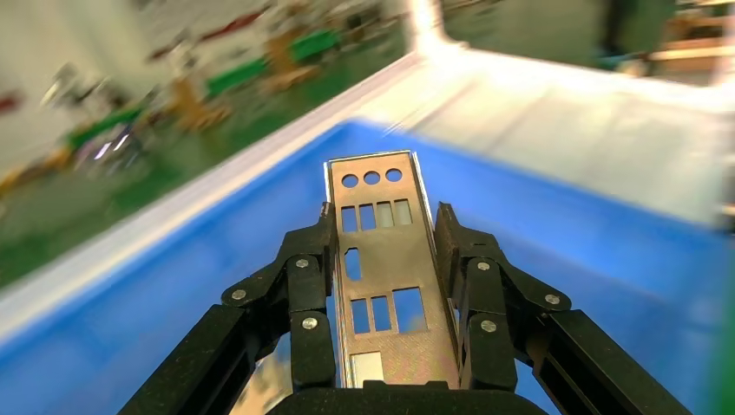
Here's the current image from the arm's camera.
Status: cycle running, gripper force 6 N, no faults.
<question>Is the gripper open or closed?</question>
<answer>It is closed on an object, with its fingers held apart by it.</answer>
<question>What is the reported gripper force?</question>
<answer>6 N</answer>
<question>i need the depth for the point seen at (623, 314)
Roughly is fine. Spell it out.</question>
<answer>thirty centimetres</answer>
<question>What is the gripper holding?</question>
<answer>A flat metal panel with cutouts</answer>
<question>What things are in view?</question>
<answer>Gripper, metal plate with cutouts, blue bin, blurry machinery, green floor</answer>
